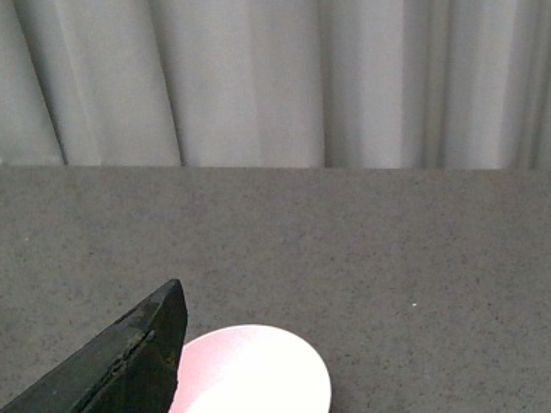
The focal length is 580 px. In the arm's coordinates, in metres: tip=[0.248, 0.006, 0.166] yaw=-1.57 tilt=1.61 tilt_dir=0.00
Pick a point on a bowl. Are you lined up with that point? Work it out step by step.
Bowl: at (249, 410)
Going straight down, the gripper lands: below the image
Gap right in the image: about -0.098 m
Gap up in the image: about 0.205 m
Image right, in the arm's axes = (cos(yaw), sin(yaw)) = (cos(-1.57), sin(-1.57)) = (0.001, -1.000)
Image up, in the arm's axes = (-sin(yaw), cos(yaw)) = (1.000, 0.001)
Move = gap right * image right + gap up * image up = -0.098 * (0.001, -1.000) + 0.205 * (1.000, 0.001) = (0.205, 0.098) m
Target = tip + move = (0.248, 0.006) + (0.205, 0.098) = (0.453, 0.104) m
Distance to move = sqrt(0.205^2 + 0.098^2) = 0.227 m
Lined up (within 0.02 m)? 0.227 >= 0.02, so no
